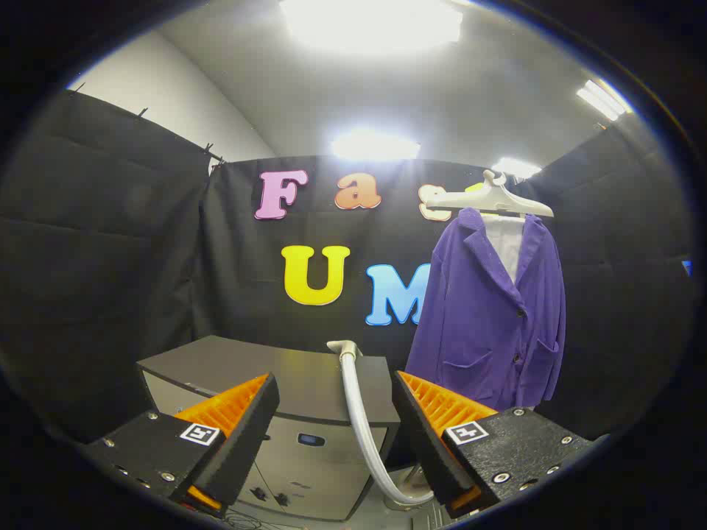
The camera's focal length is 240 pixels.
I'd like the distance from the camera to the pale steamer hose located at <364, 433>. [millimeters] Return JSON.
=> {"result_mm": 240}
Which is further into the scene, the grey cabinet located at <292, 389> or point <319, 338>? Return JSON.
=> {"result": "point <319, 338>"}
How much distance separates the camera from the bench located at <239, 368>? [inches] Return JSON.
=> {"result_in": 17.2}
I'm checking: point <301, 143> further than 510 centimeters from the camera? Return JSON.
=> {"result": false}
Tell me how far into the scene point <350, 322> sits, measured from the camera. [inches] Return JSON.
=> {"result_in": 41.9}
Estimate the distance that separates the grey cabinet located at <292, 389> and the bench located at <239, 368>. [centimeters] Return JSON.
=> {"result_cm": 15.0}
